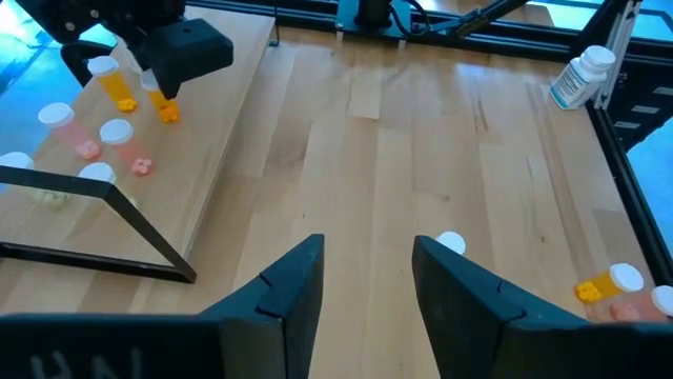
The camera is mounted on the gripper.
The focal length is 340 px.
In the image, should the pink medicine bottle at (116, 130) move up or down to reach the broad white cap at (625, 275)?
Answer:
down
Horizontally in the image, which side of the gripper is the pink medicine bottle on?
Answer:
left
To bring the broad white cap at (625, 275) to the pink medicine bottle, should the robot move it toward the left or the right side of the image?
Answer:
left
